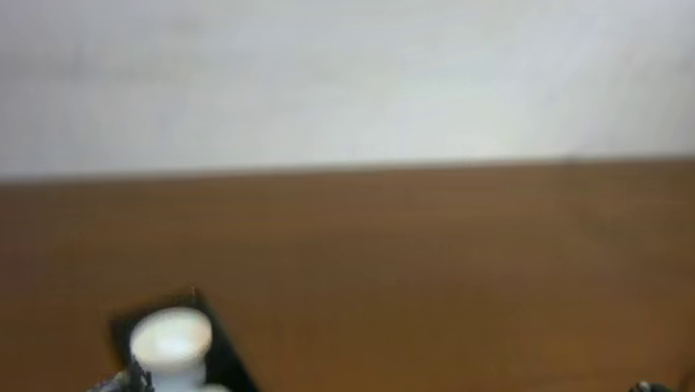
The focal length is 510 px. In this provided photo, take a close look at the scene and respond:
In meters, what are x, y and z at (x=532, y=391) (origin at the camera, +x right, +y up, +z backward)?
(0.131, -0.138, -0.340)

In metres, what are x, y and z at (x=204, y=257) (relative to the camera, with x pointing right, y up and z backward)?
(-0.130, -0.057, -0.478)

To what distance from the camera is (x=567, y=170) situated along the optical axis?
67.1 cm

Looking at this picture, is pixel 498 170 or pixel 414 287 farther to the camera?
pixel 498 170

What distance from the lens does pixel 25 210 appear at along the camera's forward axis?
545 mm

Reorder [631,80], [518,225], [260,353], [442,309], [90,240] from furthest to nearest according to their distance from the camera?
[631,80], [518,225], [90,240], [442,309], [260,353]

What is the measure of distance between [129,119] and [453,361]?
1.438 ft

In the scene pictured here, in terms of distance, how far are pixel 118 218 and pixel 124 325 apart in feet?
0.554

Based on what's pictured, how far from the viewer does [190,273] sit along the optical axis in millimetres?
456

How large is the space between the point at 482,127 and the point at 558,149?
12.6 centimetres

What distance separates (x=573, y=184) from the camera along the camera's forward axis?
24.90 inches

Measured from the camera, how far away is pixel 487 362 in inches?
14.34

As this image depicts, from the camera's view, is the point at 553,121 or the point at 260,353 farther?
the point at 553,121

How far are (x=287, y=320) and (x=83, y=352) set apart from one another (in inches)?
5.65

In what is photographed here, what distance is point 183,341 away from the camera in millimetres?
373

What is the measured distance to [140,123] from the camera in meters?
0.593

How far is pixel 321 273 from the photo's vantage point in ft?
1.505

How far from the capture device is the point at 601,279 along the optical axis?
45.4 centimetres

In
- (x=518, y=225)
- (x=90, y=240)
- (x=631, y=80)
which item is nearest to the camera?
(x=90, y=240)

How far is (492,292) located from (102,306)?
322 millimetres

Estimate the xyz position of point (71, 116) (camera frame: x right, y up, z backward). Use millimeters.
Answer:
(-294, 84, -579)

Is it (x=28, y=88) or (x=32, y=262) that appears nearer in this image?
(x=32, y=262)

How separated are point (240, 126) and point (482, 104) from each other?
301 millimetres
